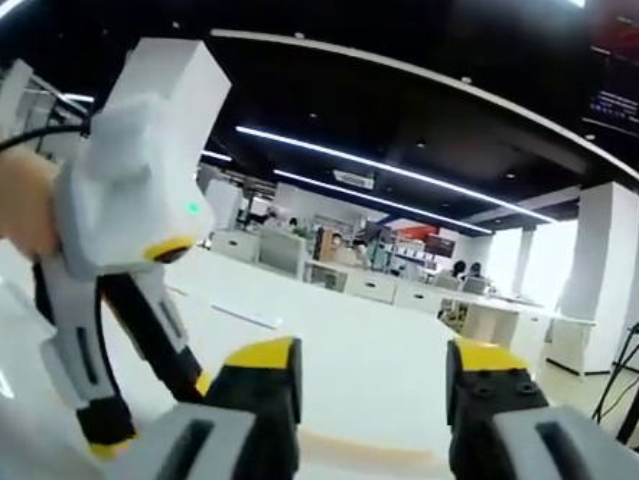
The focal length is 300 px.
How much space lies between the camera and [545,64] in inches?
68.46

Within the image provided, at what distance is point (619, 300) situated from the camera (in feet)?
7.96

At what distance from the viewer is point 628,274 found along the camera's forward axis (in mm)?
2421

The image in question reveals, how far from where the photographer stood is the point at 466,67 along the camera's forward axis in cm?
223.0

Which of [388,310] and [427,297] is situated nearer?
[388,310]

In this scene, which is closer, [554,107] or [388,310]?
[388,310]

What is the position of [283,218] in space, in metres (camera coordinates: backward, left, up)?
(-5.042, 0.604, 0.352)

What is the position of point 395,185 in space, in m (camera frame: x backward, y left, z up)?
(-4.706, -1.221, 0.879)

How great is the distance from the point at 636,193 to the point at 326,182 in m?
4.94

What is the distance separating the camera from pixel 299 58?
2.90 metres

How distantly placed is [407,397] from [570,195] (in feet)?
16.20

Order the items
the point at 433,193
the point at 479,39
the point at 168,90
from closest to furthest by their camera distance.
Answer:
the point at 479,39
the point at 168,90
the point at 433,193

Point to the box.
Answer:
[351, 451]

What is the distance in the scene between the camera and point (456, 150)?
3678 millimetres

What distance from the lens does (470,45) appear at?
1966 millimetres

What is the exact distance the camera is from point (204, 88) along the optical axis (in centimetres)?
318.5

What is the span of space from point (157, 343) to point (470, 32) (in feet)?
8.99

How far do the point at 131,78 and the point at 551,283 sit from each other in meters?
6.62
